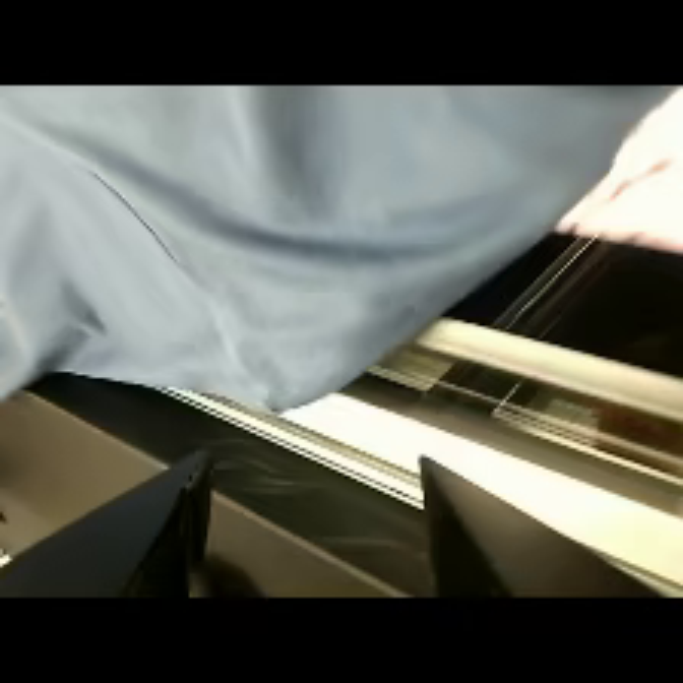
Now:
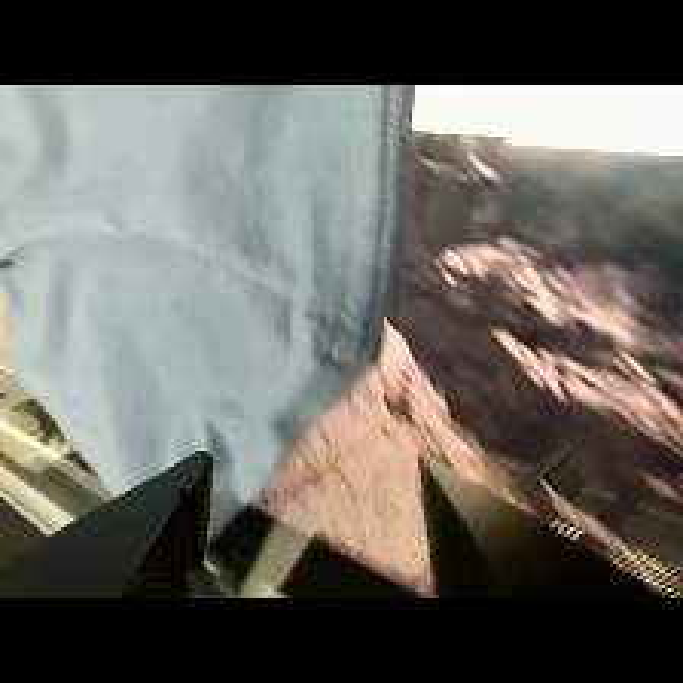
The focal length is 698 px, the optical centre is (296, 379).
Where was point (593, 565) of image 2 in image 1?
on the gripper
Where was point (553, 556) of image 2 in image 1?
on the gripper
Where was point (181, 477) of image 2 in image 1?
on the gripper
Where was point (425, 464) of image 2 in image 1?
on the gripper
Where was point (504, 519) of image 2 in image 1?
on the gripper
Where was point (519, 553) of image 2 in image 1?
on the gripper
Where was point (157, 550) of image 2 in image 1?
on the gripper
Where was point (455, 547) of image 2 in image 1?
on the gripper
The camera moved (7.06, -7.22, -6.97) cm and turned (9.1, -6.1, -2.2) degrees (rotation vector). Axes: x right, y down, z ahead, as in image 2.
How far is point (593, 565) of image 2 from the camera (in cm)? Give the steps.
Match in image 1: it moves with the camera, so can't triangulate
Depth by eye ~ 10.9 cm
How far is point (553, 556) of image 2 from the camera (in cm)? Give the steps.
Match in image 1: it moves with the camera, so can't triangulate
Depth by eye ~ 11.2 cm
